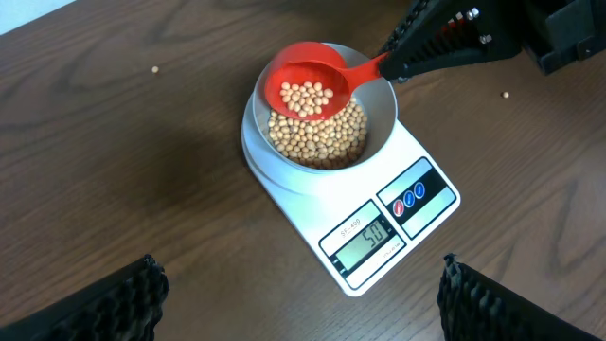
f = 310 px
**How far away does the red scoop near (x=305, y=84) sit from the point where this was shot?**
232 millimeters

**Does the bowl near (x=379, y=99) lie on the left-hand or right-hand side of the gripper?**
Right

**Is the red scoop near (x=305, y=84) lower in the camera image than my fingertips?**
No

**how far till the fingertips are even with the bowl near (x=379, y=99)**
205 millimeters

